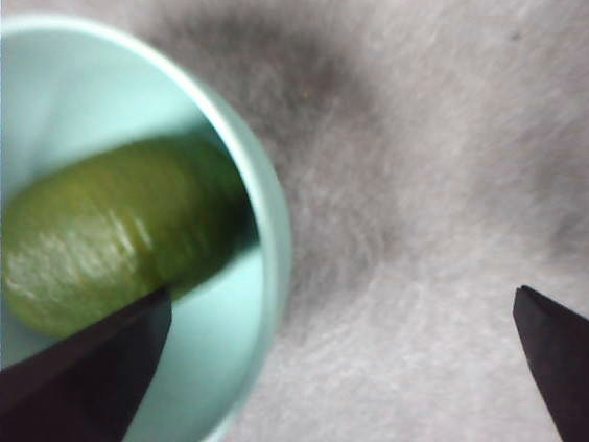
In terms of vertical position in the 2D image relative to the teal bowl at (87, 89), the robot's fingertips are further down.
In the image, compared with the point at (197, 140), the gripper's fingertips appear lower.
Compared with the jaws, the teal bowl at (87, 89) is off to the left.
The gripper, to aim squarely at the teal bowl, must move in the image up.
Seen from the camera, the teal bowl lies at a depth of 13.2 cm.
